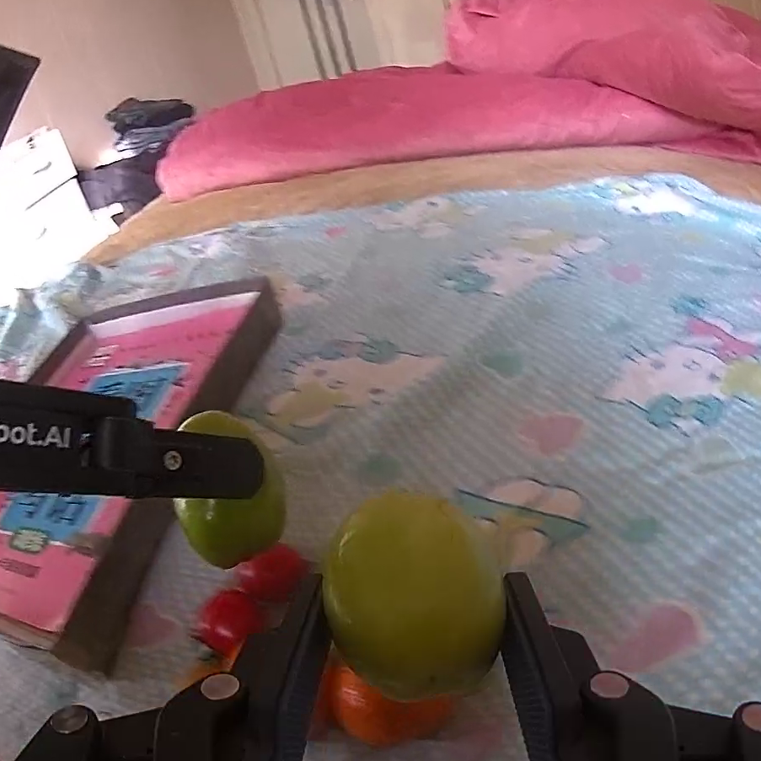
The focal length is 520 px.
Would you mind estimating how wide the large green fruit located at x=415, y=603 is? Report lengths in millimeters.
38 mm
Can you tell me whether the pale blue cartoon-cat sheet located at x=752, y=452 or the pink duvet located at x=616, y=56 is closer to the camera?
The pale blue cartoon-cat sheet
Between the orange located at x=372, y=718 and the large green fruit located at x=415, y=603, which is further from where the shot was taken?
The orange
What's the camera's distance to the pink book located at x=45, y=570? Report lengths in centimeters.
24.6 cm
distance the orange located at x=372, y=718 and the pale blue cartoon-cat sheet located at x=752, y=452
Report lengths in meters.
0.208 m
